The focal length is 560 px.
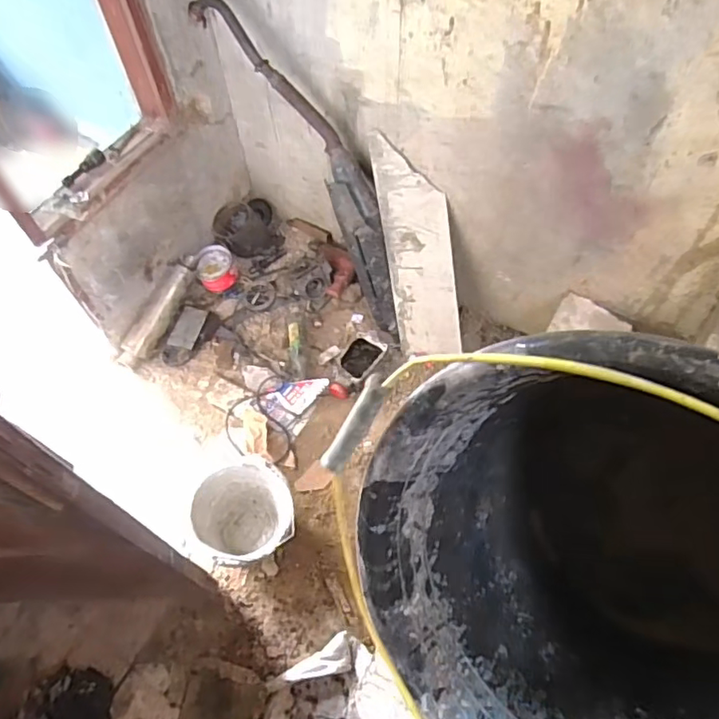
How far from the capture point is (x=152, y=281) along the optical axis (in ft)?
5.633

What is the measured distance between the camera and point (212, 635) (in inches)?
53.17

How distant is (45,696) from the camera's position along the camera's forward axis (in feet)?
4.264

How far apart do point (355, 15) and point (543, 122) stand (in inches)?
18.37

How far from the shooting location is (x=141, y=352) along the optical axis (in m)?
1.726

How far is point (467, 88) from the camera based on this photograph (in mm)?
1194

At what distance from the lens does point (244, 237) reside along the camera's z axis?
73.32 inches

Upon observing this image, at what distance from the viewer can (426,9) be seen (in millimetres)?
1111

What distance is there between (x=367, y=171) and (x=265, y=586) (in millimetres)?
1112

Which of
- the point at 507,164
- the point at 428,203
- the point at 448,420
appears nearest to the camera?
the point at 448,420

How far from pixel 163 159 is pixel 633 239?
1205 mm

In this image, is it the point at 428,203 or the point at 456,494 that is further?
the point at 428,203

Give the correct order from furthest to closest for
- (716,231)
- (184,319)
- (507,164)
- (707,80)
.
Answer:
(184,319)
(507,164)
(716,231)
(707,80)

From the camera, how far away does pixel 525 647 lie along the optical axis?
41.7 centimetres

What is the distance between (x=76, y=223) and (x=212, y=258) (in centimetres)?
47.5

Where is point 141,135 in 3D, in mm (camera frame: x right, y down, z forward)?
(-559, -576, 1440)

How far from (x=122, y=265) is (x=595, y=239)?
4.102ft

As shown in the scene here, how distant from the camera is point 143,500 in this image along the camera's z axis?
6.492ft

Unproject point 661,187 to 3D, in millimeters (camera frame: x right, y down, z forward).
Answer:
(616, -350, 1142)

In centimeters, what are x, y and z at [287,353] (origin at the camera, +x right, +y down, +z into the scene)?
(-22.2, -2.0, 174.3)

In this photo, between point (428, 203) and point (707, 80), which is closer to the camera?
point (707, 80)

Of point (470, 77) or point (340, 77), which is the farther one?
point (340, 77)

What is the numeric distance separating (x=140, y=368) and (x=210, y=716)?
988mm
